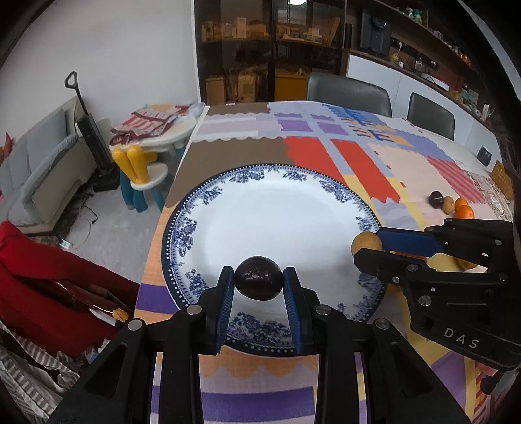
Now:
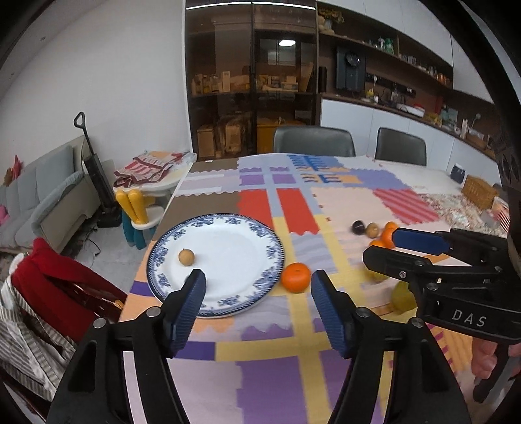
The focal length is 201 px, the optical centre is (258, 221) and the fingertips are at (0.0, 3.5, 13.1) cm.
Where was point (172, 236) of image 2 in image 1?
[200, 199]
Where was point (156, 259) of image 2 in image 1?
[178, 240]
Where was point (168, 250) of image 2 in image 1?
[196, 224]
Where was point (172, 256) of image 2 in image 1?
[204, 232]
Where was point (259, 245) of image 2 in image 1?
[344, 215]
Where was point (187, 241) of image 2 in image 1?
[226, 206]
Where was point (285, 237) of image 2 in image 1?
[370, 204]
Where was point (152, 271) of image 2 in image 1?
[172, 261]
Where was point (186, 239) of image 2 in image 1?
[224, 202]
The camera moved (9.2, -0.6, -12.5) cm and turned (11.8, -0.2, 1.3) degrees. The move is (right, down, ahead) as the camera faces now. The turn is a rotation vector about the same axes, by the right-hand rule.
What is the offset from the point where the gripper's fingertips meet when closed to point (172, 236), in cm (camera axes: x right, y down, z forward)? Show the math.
Match in image 1: (200, 199)
Lens distortion: too large to triangulate
Depth by eye ≈ 33.6 cm
Right of the camera ≈ -15.4 cm
Down from the camera ≈ 2.6 cm
Offset = (right, down, depth) - fingertips = (-15.4, 2.6, 33.6) - (0.0, 3.5, 13.1) = (-15.4, -0.9, 20.5) cm
Between the fingers? no
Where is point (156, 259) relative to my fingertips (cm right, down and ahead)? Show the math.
Match in image 1: (178, 240)
Lens distortion: too large to triangulate
Depth by eye ≈ 29.0 cm
Right of the camera ≈ -16.4 cm
Down from the camera ≈ 6.0 cm
Offset = (right, down, depth) - fingertips = (-16.4, 6.0, 29.0) - (0.0, 3.5, 13.1) = (-16.4, 2.5, 15.9) cm
Between the fingers? no
